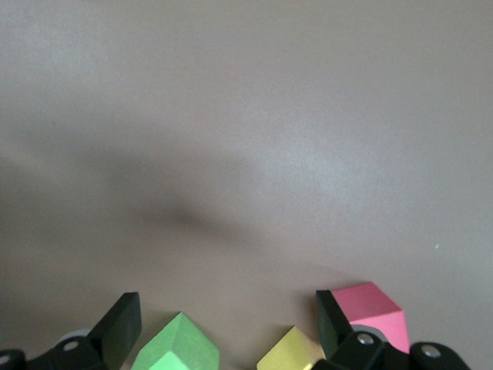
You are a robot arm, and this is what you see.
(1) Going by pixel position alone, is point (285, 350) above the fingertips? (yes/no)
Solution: no
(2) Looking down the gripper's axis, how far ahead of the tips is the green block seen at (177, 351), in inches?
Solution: 3.1 in
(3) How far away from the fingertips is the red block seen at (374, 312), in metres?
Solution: 0.160 m
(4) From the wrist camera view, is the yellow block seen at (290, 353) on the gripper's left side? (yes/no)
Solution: no
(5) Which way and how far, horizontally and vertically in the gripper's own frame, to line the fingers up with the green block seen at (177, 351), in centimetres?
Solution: left 4.9 cm / down 9.1 cm
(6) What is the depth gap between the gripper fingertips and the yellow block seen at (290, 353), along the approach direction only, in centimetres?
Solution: 10.4 cm
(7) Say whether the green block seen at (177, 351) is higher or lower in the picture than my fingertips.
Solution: lower
